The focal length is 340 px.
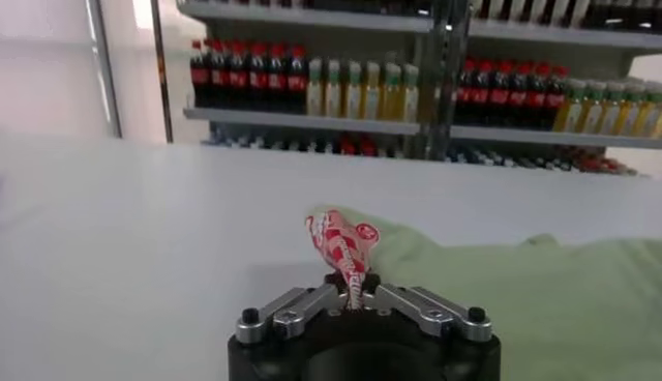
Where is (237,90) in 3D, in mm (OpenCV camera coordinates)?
(-347, -389, 1259)

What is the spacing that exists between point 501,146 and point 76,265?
5.301 feet

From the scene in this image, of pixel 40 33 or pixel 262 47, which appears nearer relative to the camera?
pixel 262 47

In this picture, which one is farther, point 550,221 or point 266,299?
point 550,221

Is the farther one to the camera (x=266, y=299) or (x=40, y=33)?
(x=40, y=33)

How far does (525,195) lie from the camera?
491 millimetres

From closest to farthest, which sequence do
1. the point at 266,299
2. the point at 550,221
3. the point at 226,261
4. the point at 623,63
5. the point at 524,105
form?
1. the point at 266,299
2. the point at 226,261
3. the point at 550,221
4. the point at 524,105
5. the point at 623,63

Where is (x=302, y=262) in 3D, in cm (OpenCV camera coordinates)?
(-2.6, 6.0, 31.1)

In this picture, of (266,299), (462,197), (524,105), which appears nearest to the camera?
(266,299)

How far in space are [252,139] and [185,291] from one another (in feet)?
4.14

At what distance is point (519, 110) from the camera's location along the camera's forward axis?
1.28 meters

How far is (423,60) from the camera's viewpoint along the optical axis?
1238 millimetres

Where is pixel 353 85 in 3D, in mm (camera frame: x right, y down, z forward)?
(81, -403, 1247)

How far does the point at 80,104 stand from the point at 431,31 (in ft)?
6.14

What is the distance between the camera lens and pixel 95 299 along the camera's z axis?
0.25 metres

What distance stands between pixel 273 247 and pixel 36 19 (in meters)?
2.19

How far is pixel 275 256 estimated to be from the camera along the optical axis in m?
0.32

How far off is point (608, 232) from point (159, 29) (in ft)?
4.15

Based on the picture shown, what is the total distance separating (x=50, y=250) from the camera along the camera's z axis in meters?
0.30

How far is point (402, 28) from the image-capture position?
45.99 inches

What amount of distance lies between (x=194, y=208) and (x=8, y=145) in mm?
394

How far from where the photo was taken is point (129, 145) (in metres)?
0.58

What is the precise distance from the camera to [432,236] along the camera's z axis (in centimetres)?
36.8
